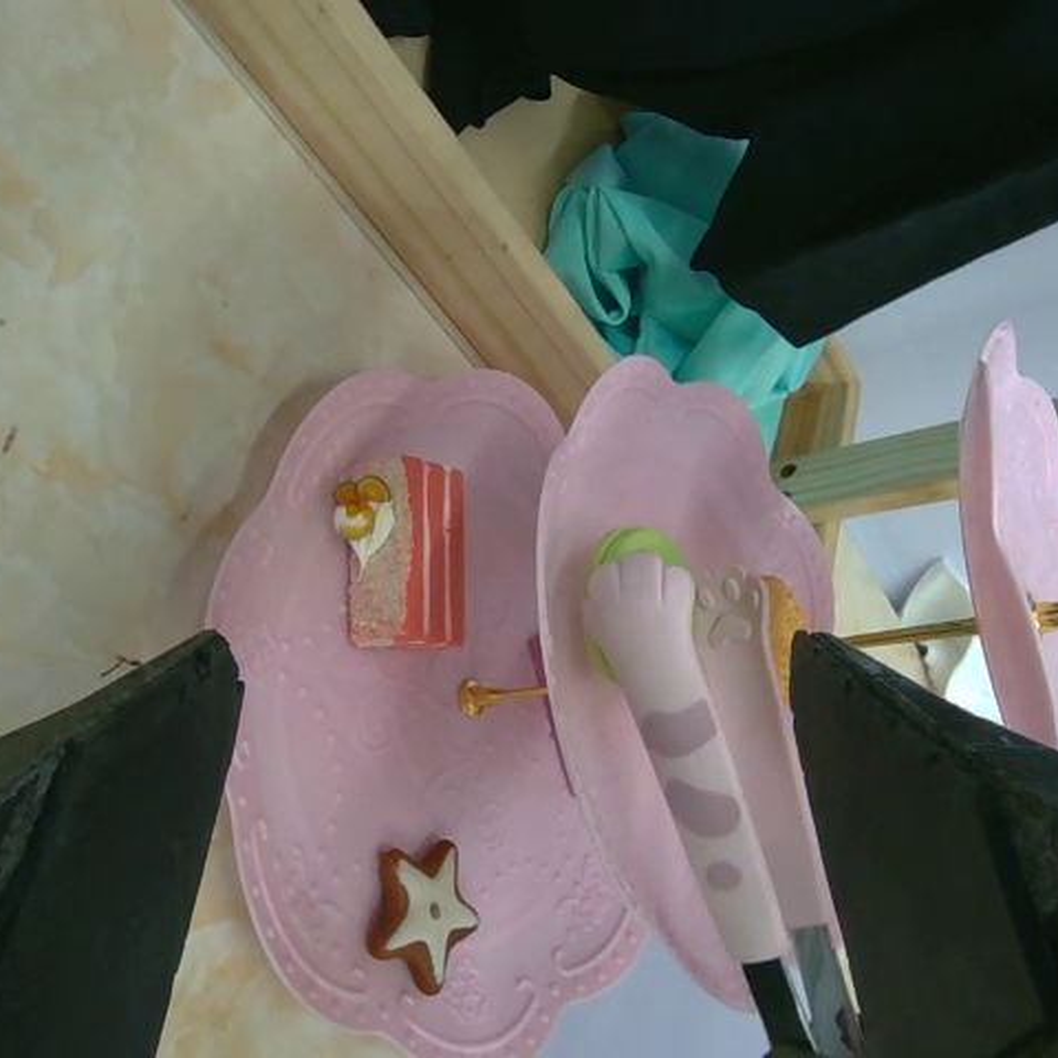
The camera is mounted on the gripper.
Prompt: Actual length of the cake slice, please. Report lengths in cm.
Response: 6.5 centimeters

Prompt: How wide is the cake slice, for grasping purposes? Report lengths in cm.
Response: 3.9 centimeters

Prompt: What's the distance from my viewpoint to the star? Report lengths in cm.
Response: 32.4 centimeters

